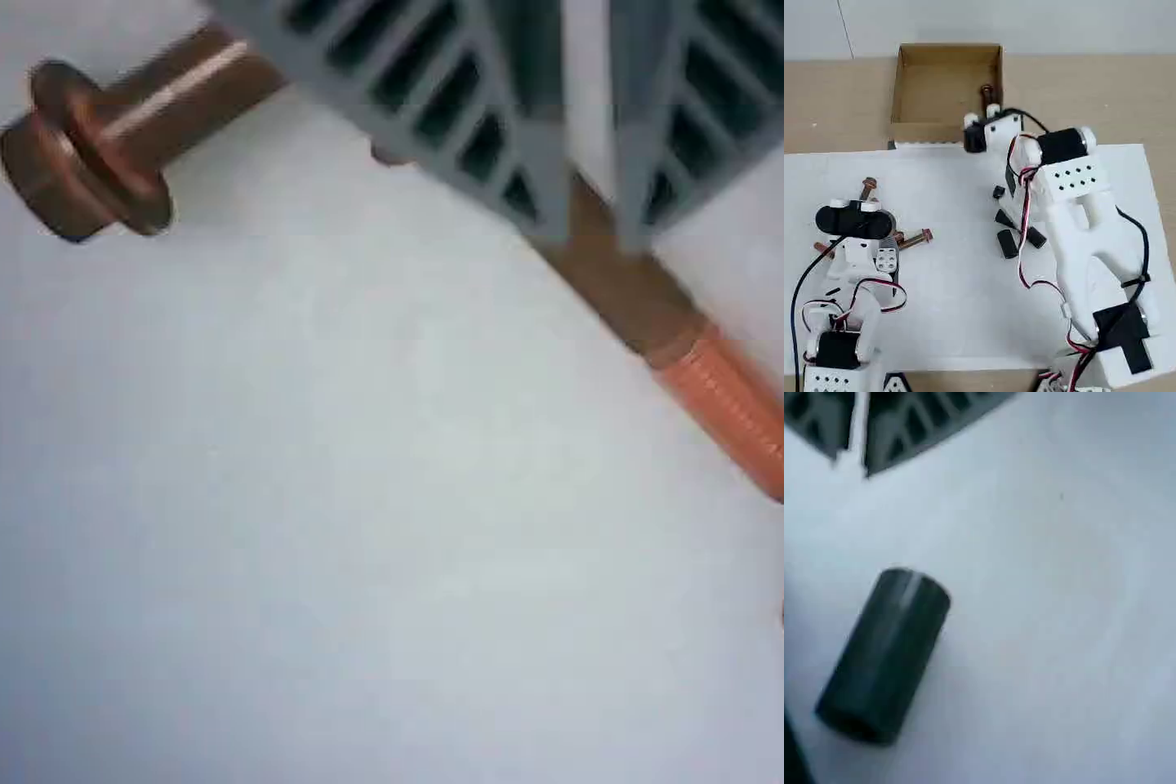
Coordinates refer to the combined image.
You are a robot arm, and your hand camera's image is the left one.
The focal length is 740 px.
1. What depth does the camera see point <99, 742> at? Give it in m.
Somewhere near 0.170 metres.
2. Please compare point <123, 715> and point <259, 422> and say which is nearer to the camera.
Point <123, 715> is nearer the lens.
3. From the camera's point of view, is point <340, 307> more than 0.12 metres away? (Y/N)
Y.
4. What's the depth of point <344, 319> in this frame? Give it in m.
That's 0.206 metres.
